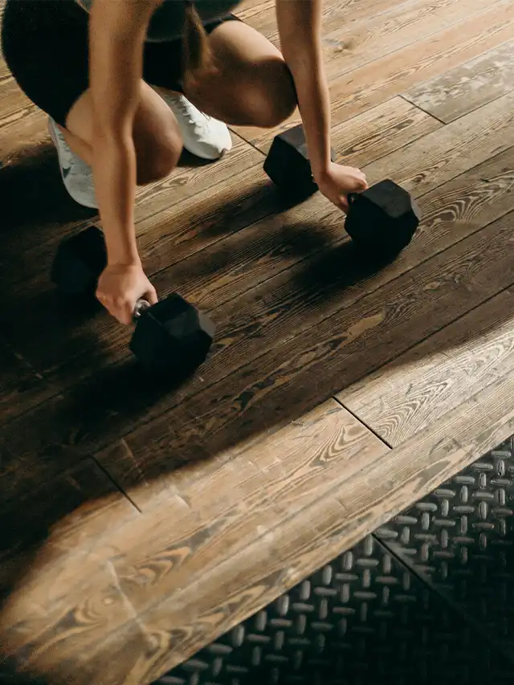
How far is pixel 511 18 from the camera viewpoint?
2.17 m

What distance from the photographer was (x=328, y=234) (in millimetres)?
1642

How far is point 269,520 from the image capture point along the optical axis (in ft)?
3.97

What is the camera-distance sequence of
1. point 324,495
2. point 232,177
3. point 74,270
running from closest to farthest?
point 324,495 → point 74,270 → point 232,177

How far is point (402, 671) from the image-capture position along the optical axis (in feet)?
3.45

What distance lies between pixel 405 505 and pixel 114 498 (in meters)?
0.47

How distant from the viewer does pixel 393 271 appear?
1575 millimetres

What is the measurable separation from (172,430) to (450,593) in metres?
0.52

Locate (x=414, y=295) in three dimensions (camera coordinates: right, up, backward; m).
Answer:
(0.31, 0.09, -1.52)

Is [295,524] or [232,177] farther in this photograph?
[232,177]

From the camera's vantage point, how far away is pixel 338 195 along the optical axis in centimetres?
158

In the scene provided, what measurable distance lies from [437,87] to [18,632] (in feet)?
5.26

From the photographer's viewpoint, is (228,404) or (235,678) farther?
(228,404)

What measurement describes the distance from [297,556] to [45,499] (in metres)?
0.42

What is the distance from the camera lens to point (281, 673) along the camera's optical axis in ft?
3.45

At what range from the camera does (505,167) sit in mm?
1769

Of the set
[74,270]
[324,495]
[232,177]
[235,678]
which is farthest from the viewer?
[232,177]

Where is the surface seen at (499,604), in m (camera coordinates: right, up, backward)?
(0.35, -0.38, -1.11)

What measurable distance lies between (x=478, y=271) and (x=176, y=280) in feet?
2.02

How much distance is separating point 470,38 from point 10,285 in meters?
1.41

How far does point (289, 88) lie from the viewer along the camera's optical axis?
1.54 meters

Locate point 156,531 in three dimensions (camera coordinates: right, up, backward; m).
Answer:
(-0.16, -0.29, -1.20)

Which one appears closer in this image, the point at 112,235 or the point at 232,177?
the point at 112,235
